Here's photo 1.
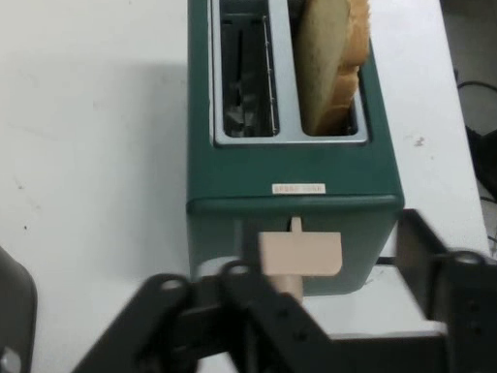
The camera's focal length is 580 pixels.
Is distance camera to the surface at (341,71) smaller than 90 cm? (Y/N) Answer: Y
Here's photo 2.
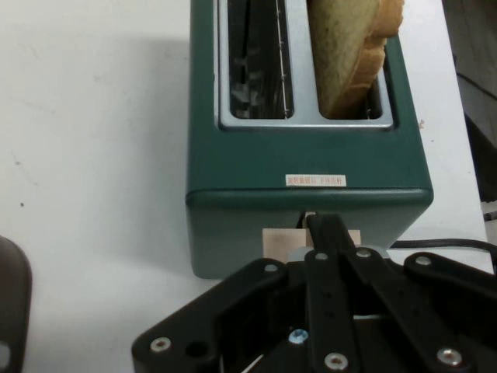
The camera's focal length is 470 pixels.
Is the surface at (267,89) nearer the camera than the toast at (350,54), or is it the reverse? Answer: the toast at (350,54)
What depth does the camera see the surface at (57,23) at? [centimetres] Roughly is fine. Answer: 47 cm
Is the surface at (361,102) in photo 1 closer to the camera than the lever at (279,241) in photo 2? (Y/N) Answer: N
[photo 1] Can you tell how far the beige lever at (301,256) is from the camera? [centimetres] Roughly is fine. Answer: 32 cm
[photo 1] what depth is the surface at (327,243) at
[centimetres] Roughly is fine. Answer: 33 cm
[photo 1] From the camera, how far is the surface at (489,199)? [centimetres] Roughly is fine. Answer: 115 cm
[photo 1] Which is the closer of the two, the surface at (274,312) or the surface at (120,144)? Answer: the surface at (274,312)
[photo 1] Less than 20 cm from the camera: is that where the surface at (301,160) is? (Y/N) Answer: N
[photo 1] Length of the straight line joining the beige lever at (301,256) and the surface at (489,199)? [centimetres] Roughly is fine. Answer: 93 cm
